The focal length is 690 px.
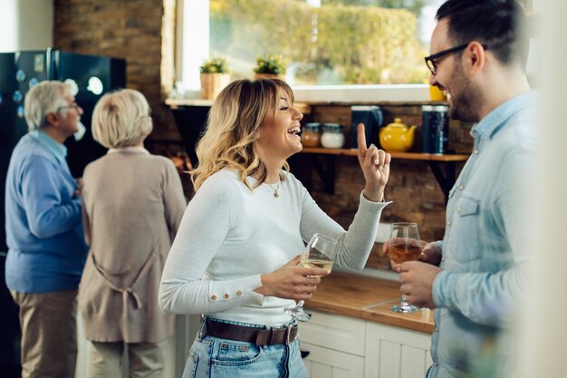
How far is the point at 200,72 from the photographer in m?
3.75

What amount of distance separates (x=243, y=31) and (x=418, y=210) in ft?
4.80

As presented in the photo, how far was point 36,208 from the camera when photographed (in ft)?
9.43

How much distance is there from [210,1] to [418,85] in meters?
1.45

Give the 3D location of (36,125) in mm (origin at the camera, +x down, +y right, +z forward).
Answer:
(-279, -1086, 3051)

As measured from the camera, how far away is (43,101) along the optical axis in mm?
3090

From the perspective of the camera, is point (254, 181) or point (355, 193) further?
point (355, 193)

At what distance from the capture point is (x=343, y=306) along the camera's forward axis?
2.69 metres

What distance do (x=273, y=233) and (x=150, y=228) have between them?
3.69ft

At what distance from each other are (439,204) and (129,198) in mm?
1364

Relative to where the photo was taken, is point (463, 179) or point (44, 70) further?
point (44, 70)

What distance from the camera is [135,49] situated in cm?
407

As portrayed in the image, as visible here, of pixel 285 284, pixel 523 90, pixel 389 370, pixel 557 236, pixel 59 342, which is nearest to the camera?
pixel 557 236

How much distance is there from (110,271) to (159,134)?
1425mm

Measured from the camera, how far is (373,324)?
2.62 m

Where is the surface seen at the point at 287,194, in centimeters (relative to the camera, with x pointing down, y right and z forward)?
(1, 1, 180)

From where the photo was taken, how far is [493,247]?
45.0 inches

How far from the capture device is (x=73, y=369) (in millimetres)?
3160

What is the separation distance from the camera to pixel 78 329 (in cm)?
340

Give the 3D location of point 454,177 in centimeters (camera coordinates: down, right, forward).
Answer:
(-5, 74, 299)

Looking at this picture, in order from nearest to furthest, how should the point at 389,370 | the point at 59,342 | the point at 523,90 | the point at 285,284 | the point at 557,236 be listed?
the point at 557,236
the point at 523,90
the point at 285,284
the point at 389,370
the point at 59,342

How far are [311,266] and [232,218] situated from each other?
0.22m
